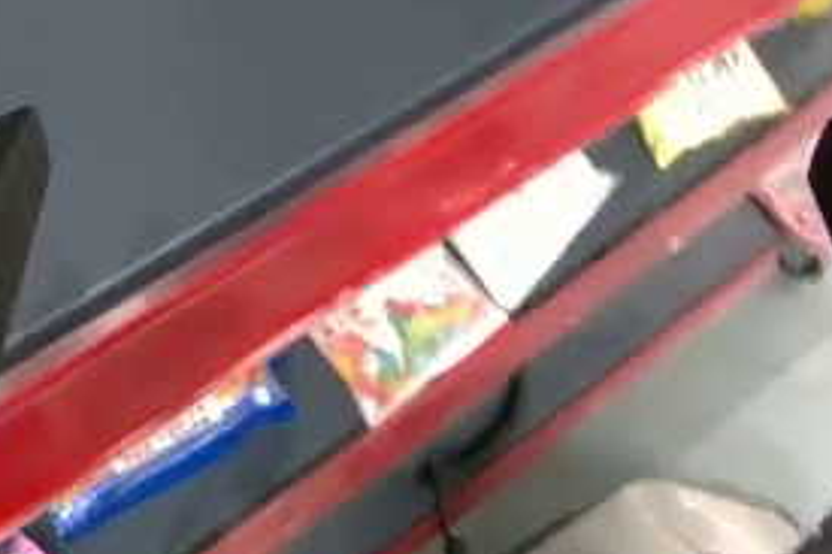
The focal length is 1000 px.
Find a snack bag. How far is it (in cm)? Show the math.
Pixel: (400, 331)
Opposite edges: (341, 374), (471, 280)
Size in pixels = sqrt((471 - 341)**2 + (374 - 280)**2) = 160 px
True size ~ 11.5 cm
Depth = focal length * true size / size in pixels = 1000 * 11.5 / 160 = 71.9 cm
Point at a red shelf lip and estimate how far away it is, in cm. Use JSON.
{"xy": [92, 392], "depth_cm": 26.7}
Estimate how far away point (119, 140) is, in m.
0.290
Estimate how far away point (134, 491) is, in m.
0.627
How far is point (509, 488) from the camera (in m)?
1.169
